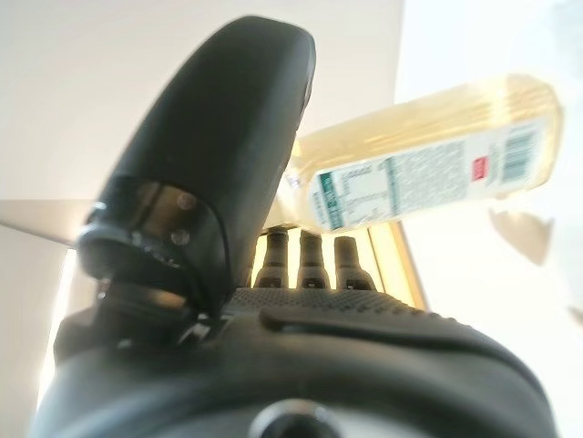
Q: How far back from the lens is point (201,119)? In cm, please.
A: Approximately 5.8 cm
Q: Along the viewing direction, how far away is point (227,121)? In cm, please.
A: Approximately 6.0 cm
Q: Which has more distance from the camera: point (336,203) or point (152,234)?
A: Point (336,203)
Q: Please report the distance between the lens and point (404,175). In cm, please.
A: Approximately 12.5 cm
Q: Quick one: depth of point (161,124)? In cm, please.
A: Approximately 5.7 cm
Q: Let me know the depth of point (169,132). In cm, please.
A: Approximately 5.6 cm
